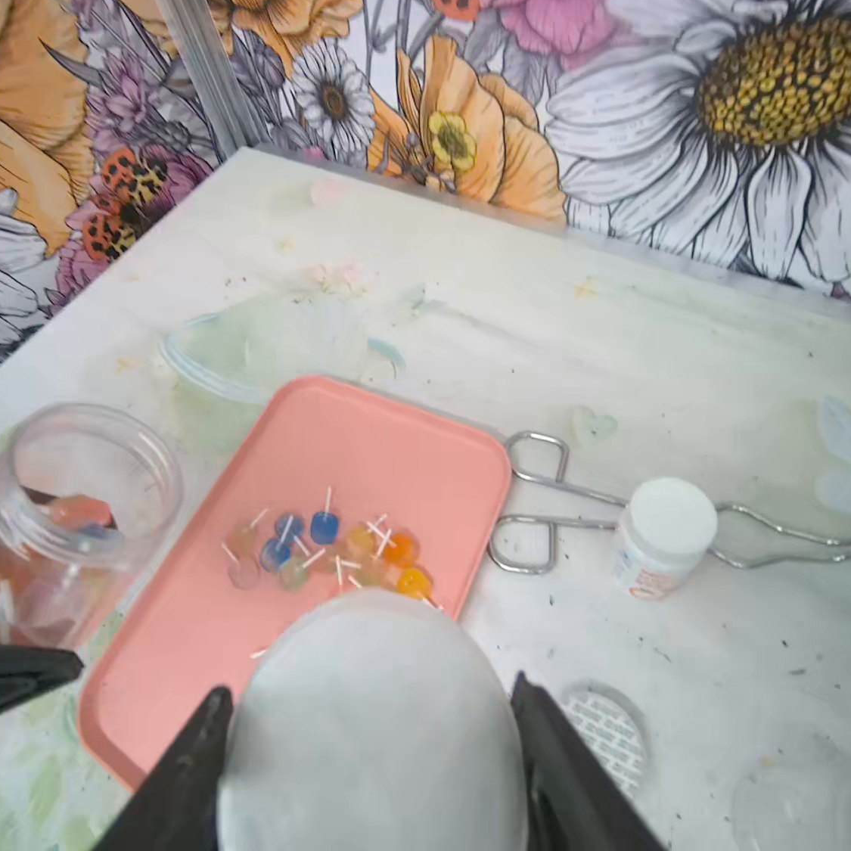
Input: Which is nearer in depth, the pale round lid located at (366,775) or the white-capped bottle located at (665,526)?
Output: The nearer one is the pale round lid.
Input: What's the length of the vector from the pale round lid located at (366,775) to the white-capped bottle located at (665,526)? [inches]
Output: Approximately 9.6 inches.
